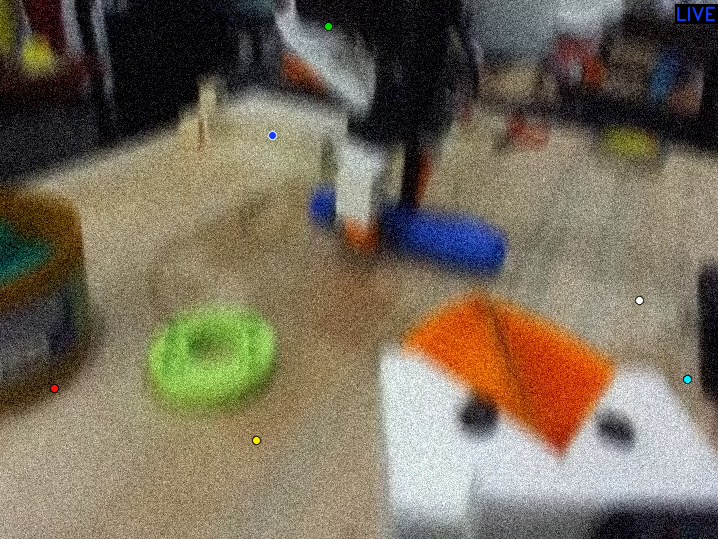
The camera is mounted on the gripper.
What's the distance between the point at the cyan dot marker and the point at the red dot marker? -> 46.2 cm
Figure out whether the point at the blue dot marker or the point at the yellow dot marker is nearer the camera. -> That's the point at the yellow dot marker.
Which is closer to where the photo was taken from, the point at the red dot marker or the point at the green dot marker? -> I'd say the point at the red dot marker.
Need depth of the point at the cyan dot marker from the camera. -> The point at the cyan dot marker sits about 41.9 cm away.
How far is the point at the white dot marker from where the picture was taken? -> Roughly 50.5 cm from the viewpoint.
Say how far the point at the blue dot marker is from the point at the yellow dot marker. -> approx 45.5 cm
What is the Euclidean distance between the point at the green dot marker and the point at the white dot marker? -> I'd say 36.7 cm.
